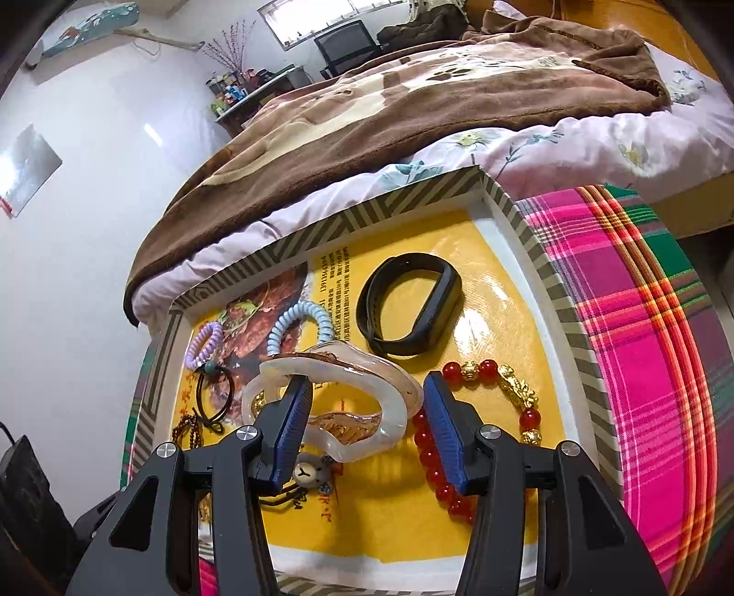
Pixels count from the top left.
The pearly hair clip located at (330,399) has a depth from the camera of 154 mm.
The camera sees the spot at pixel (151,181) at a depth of 1186 mm.
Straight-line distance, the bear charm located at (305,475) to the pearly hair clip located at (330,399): 47 mm.
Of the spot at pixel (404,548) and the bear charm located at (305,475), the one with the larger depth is the bear charm located at (305,475).
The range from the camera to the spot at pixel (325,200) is 388 mm.
